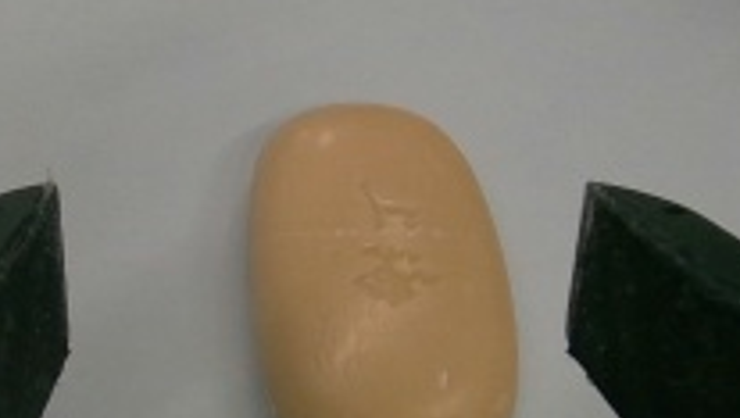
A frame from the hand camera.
> What's the camera depth reading for the point at (709,91)?
0.252 metres
> Camera-to-point at (112,169) range?
0.194 metres
> Estimate depth: the point at (227,148).
0.205 metres
> Distance from the point at (709,91) to the point at (505,384)?
0.134 metres
> Which one is closer to the lens, the point at (219,330) or the point at (731,73), in this image?
The point at (219,330)
> closer to camera: the point at (505,384) or the point at (223,91)?
The point at (505,384)
> How far is the point at (219,330) from the point at (223,91)?
0.072 metres
> Calculate the distance from the point at (731,73) to the point at (227,148).
0.159 metres
